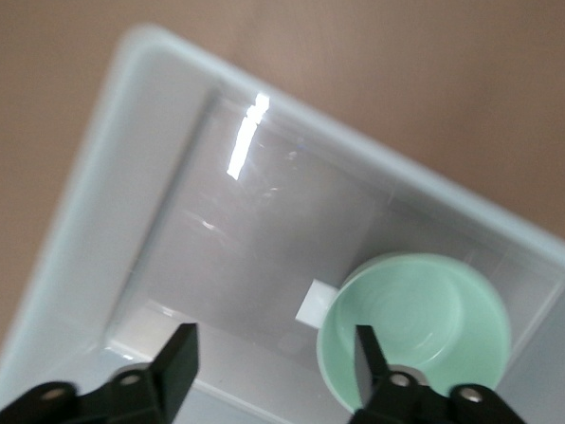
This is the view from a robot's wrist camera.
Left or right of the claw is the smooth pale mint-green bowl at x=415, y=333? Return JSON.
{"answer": "right"}
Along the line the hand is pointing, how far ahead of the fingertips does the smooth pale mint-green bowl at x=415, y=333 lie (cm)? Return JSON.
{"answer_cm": 10}
